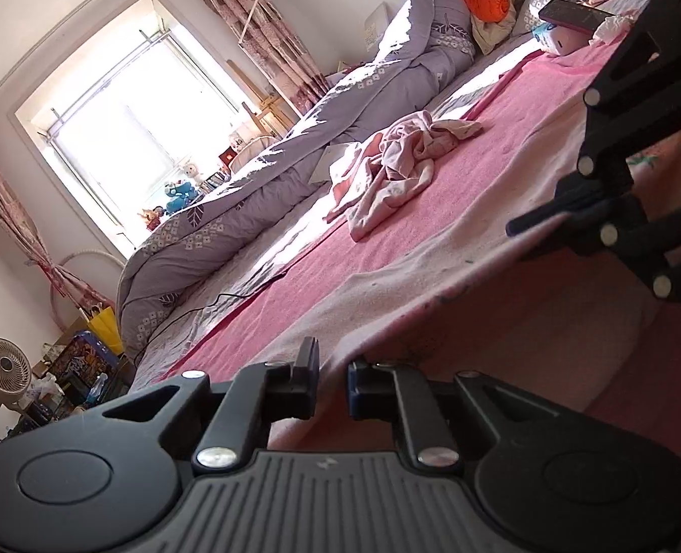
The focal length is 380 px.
- range to the point at [189, 131]: 294.2 cm.
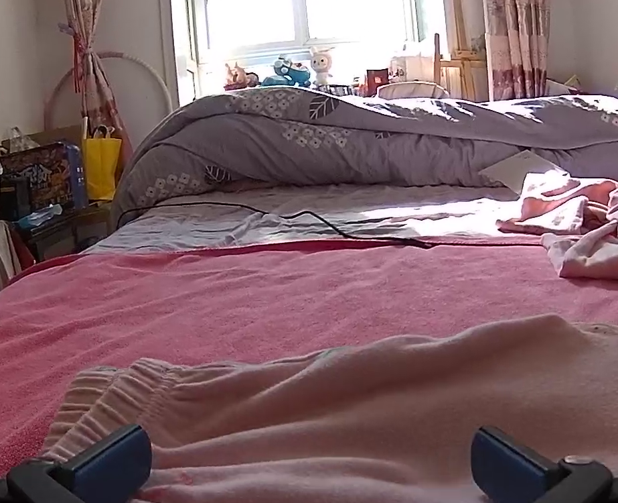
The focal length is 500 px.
- range to the point at [489, 137]: 104.9 cm.
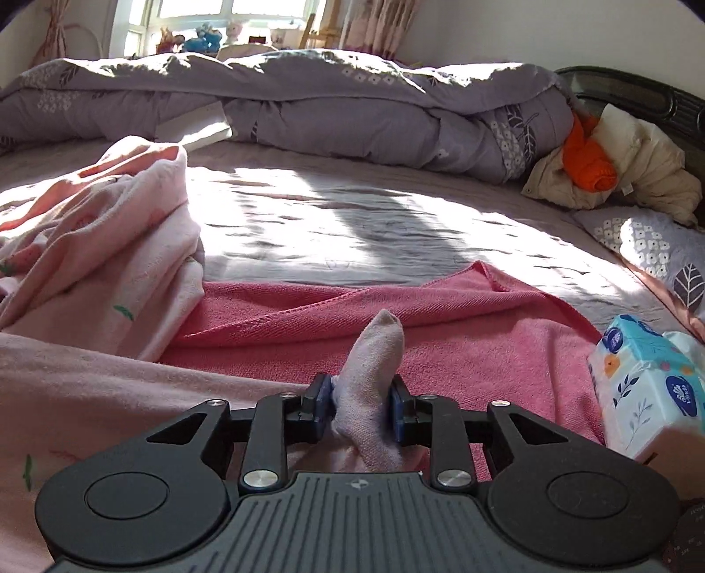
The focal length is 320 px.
- range to the point at [140, 92]: 46.7 cm.
